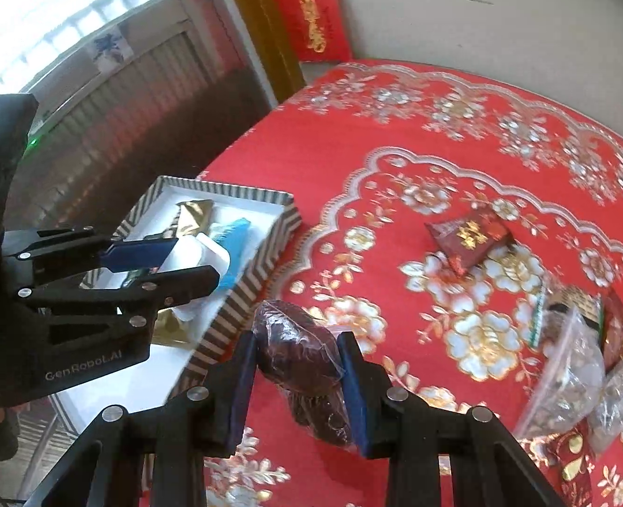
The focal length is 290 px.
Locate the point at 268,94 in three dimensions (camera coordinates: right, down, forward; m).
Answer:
(-0.105, -0.412, 0.660)

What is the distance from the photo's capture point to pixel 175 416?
2.37 inches

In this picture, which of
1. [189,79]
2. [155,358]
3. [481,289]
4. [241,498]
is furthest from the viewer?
[189,79]

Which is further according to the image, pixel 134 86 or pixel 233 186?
pixel 134 86

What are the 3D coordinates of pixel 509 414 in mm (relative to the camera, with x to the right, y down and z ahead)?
(143, 110, 144)

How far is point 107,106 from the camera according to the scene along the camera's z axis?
1.261ft

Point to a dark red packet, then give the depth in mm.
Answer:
(470,239), 210 mm

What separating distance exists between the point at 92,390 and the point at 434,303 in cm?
36.0

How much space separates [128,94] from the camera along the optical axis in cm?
40.7

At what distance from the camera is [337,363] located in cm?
9.8

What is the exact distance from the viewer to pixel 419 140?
318 mm

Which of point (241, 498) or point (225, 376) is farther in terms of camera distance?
point (241, 498)

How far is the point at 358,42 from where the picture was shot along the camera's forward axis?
0.505 meters

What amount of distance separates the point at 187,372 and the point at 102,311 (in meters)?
0.114

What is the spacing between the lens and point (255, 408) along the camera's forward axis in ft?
0.634

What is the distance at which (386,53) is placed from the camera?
49.2 cm

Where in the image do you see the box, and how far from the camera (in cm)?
(248, 288), 23.4 cm

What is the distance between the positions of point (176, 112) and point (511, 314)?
64.8 centimetres

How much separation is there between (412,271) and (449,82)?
390mm

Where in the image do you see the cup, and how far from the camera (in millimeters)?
[201,258], 157 millimeters
